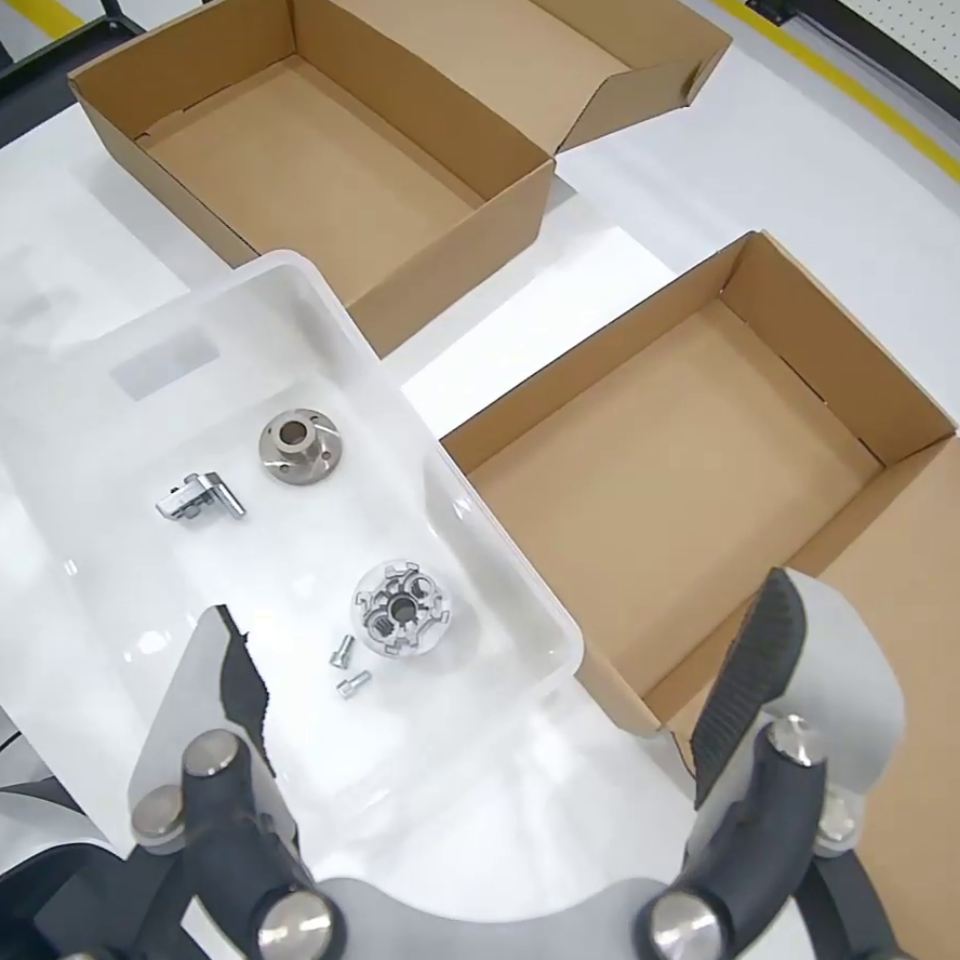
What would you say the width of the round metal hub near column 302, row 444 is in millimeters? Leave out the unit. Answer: 57
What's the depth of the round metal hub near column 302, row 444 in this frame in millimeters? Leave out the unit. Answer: 348
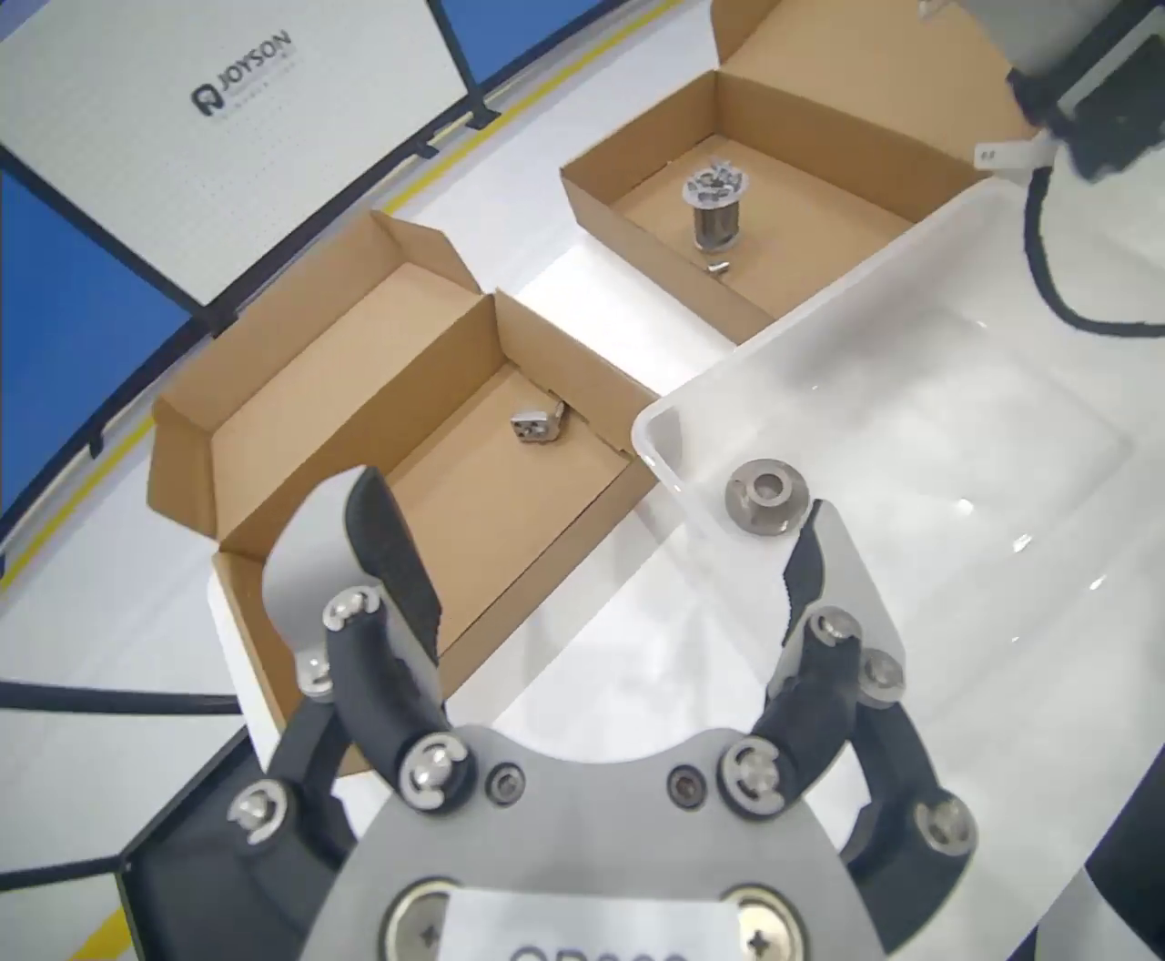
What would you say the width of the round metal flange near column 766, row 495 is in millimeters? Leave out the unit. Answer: 54
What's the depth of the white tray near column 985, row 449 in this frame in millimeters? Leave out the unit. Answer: 276
